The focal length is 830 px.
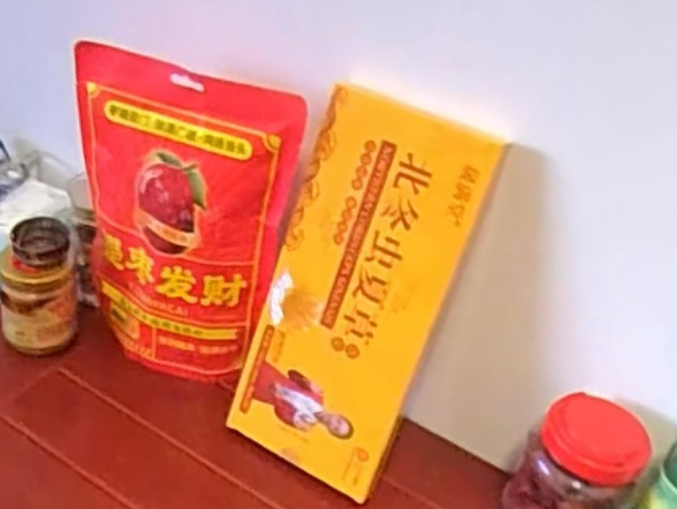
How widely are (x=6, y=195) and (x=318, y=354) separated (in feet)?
1.226

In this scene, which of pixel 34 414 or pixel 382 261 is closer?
pixel 382 261

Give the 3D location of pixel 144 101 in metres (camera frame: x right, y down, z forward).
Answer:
(-0.153, -0.120, 0.649)

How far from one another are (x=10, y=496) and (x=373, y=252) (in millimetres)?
339

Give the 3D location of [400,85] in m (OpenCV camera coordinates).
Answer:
(0.050, -0.138, 0.692)

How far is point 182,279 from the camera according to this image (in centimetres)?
69.0

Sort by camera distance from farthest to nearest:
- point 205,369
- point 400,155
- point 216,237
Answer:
1. point 205,369
2. point 216,237
3. point 400,155

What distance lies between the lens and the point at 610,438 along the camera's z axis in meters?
0.594

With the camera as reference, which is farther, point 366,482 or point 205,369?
point 205,369

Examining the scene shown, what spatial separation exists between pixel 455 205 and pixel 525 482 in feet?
0.713

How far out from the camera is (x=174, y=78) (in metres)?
0.634

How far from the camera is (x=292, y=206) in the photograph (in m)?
0.655

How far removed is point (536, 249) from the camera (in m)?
0.653

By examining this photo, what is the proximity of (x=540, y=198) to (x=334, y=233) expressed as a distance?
6.02 inches

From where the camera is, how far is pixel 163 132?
64.8cm

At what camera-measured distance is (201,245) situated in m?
0.673

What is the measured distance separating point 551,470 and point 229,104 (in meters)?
0.358

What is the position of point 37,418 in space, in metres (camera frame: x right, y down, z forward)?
(-0.257, 0.140, 0.691)

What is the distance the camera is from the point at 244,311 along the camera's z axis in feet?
2.331

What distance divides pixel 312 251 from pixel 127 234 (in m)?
0.171

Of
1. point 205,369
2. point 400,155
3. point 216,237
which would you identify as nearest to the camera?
point 400,155

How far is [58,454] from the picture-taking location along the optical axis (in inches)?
26.02
